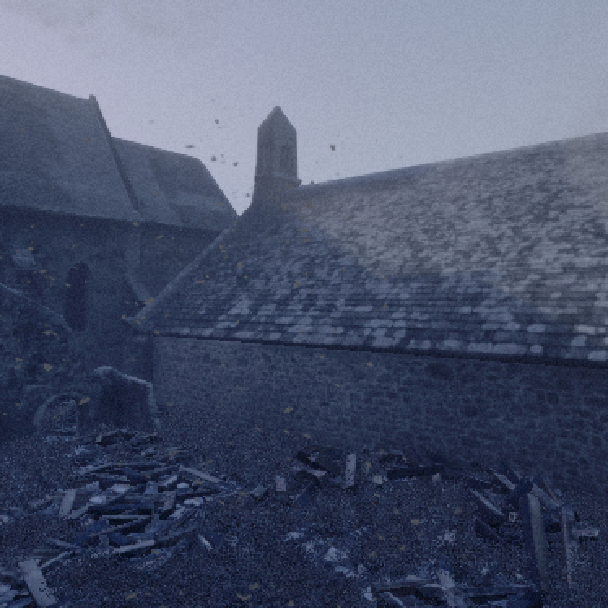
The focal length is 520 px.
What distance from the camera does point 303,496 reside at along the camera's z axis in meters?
10.2

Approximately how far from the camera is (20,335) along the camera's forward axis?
47.0 ft

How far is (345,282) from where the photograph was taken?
616 inches

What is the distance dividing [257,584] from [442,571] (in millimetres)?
2644

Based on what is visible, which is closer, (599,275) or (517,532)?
(517,532)

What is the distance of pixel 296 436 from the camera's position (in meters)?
14.3

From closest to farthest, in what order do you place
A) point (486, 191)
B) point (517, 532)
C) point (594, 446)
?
1. point (517, 532)
2. point (594, 446)
3. point (486, 191)

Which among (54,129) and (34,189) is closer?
(34,189)

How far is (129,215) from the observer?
21.4 m

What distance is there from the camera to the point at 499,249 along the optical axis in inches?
523

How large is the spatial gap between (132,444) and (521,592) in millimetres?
9786

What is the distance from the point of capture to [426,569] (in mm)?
7831

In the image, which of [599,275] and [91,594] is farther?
[599,275]

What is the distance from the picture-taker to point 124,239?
2143 cm

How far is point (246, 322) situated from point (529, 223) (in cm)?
887

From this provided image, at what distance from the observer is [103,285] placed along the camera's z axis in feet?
68.4

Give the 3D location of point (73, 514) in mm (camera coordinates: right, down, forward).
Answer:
(-4060, 3667, 10033)

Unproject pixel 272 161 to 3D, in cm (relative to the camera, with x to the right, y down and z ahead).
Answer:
(-142, -664, 2347)

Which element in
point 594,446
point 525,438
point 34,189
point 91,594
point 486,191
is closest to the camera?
point 91,594

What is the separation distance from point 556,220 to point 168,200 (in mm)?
17267

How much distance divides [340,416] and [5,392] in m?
8.64

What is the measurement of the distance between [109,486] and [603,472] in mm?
9829

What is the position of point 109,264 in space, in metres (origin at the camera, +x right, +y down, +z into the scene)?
(-7.63, -1.70, 21.01)
